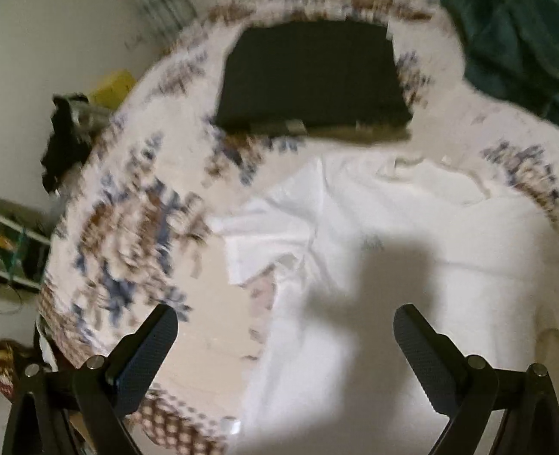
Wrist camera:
<question>the depth at the folded black garment seen at (308, 79), in centimetres? Just the number.</question>
<answer>34.1</answer>
<question>Now find how far pixel (167, 103) is from the floral bedspread seen at (124, 238). Report lengths in centimetres. Just the number.</question>
<answer>37.9</answer>
<question>What's the camera depth reading for the floral bedspread seen at (124, 238), in centimetres? Just the number.</question>
<answer>46.6</answer>
<question>Report the point-to-point distance between the folded black garment seen at (308, 79) and pixel (69, 246). Report lengths in centimetres. Just the number.</question>
<answer>68.6</answer>
<question>Distance of pixel (214, 358) relative to the white T-shirt seen at (403, 247), in centimetres? Just the number.</question>
<answer>31.1</answer>
<question>Distance of pixel (458, 284) relative to pixel (271, 15), in centimetres? Just the number.</question>
<answer>90.8</answer>
<question>Tell me how far into the scene the white T-shirt seen at (403, 247) sits, measured from the camera. Report lengths in centimetres. Just the number.</question>
<answer>33.4</answer>
<question>At what distance from the camera does pixel (469, 169) appear, in centimetres? Just the number.</question>
<answer>34.6</answer>
